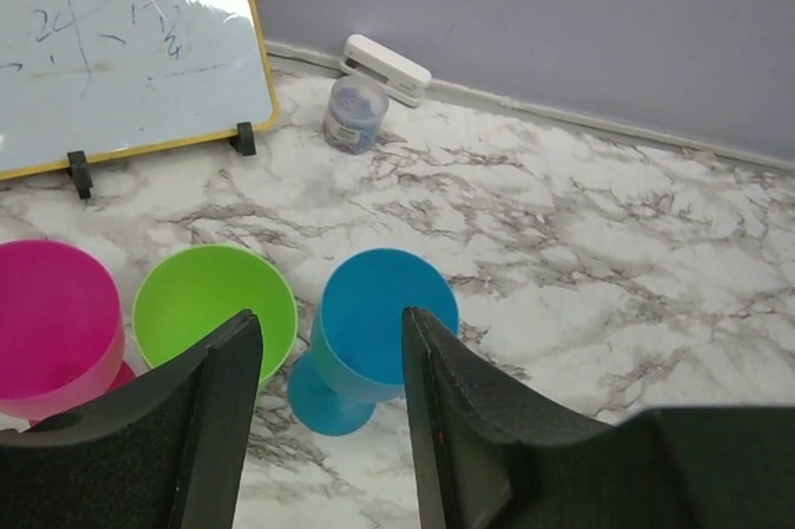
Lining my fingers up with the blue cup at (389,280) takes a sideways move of 28 millimetres right.
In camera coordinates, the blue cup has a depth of 331 millimetres.
